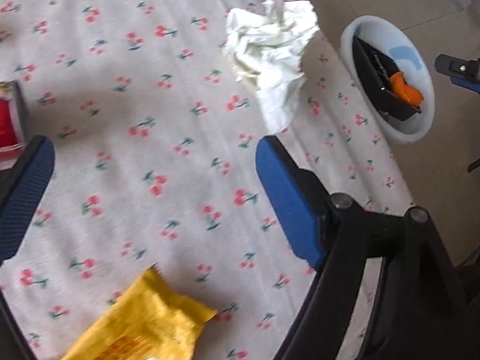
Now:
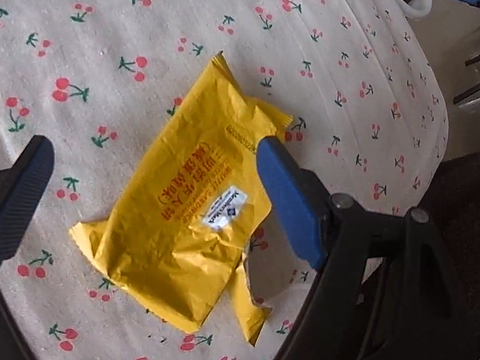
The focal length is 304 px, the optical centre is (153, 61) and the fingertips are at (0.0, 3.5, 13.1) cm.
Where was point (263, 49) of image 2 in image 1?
[204, 248]
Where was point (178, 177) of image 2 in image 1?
[106, 351]
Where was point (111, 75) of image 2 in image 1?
[64, 271]
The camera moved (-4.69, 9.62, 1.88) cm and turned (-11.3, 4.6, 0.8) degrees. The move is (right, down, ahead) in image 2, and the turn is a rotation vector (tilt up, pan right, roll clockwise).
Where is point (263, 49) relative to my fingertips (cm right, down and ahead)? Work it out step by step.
Same point in image 1: (204, 248)
Lens distortion: too large to triangulate
Depth by eye ≈ 17.8 cm
Right of the camera ≈ 6.7 cm
Down from the camera ≈ -0.7 cm
Offset = (right, down, depth) − fingertips = (6.7, -0.7, 17.8) − (0.0, 3.5, 13.1) = (6.7, -4.2, 4.7) cm
Between the fingers? no
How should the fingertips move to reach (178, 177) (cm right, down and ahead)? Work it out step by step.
Same point in image 1: (106, 351)
Lens distortion: too large to triangulate
Depth by eye ≈ 12.5 cm
Right of the camera ≈ 1.1 cm
Down from the camera ≈ 5.1 cm
Offset = (right, down, depth) − fingertips = (1.1, 5.1, 12.5) − (0.0, 3.5, 13.1) = (1.1, 1.6, -0.6) cm
Between the fingers? maybe
